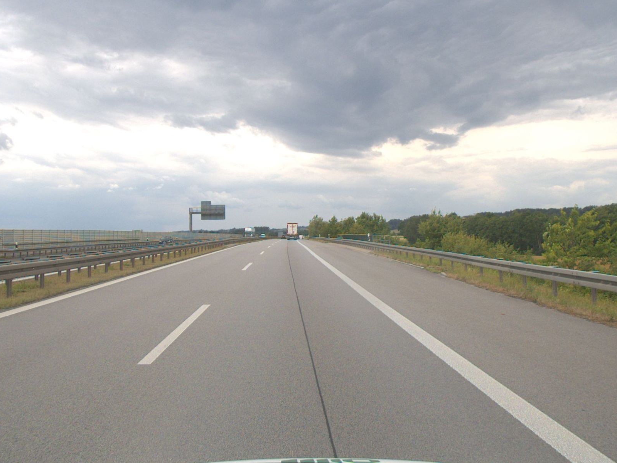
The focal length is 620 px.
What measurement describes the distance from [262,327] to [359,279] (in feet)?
33.4

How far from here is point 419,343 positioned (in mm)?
8665

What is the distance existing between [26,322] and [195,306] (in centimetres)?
337

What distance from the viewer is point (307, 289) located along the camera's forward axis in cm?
1675

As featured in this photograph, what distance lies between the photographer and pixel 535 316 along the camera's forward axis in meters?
11.8

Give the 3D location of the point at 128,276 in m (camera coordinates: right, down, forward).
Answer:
(-6.30, 1.49, 21.68)

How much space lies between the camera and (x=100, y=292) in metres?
16.0

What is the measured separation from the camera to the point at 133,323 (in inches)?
411

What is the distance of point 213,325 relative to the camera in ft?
33.8

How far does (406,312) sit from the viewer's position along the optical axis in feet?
39.9

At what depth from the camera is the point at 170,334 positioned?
30.9ft

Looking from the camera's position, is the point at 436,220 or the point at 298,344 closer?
the point at 298,344

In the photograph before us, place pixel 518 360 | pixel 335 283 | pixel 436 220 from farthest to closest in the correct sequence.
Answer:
pixel 436 220 → pixel 335 283 → pixel 518 360

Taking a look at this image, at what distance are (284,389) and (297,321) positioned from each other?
182 inches

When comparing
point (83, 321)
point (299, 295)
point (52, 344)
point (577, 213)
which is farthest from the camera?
point (577, 213)

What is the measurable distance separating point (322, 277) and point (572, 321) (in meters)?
10.9

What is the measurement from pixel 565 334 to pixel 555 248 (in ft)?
51.9

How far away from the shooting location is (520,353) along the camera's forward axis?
318 inches

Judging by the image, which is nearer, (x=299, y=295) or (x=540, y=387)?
(x=540, y=387)

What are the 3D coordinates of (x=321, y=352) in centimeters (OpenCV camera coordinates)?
(16, 146, 794)

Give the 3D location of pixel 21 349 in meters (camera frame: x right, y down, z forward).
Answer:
(-3.78, 1.47, 8.13)

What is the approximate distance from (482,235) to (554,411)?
32933mm
